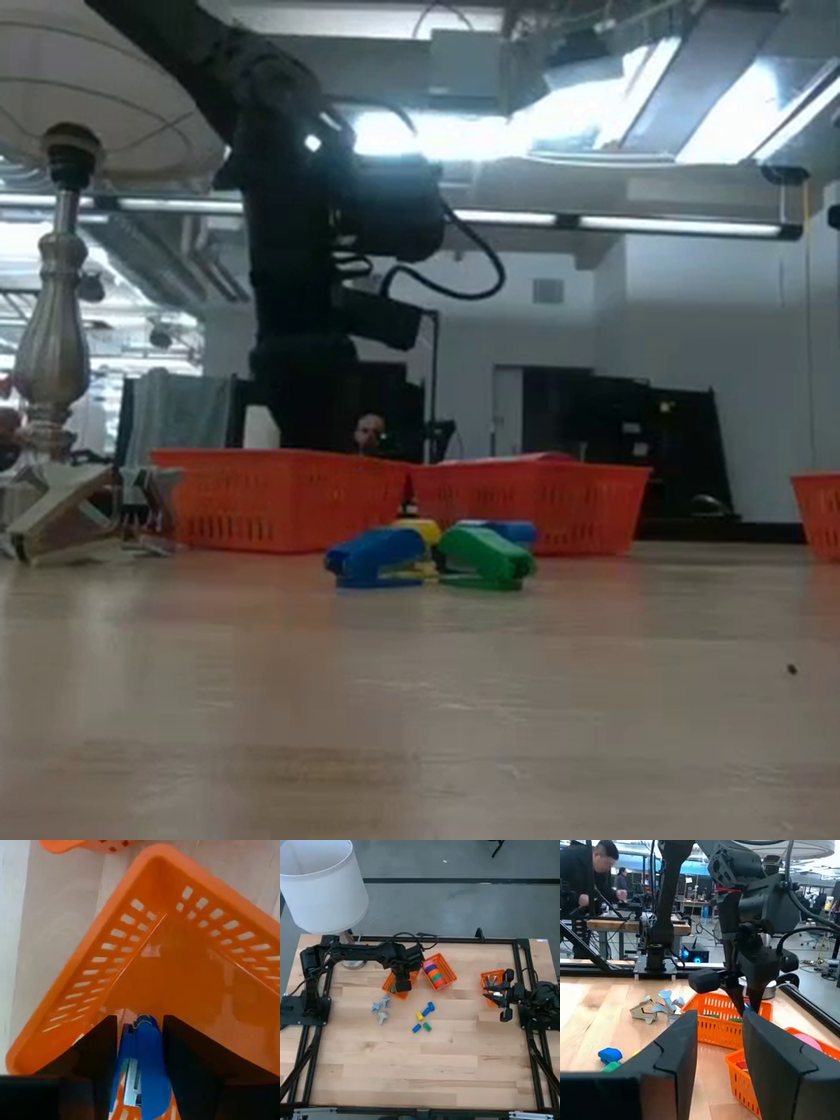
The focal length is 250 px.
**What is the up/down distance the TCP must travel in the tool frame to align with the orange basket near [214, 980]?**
0.3 in up.

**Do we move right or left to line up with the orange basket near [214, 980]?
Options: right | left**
right

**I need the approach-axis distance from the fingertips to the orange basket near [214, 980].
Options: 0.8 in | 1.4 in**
1.4 in

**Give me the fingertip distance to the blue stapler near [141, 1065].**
0.8 in.

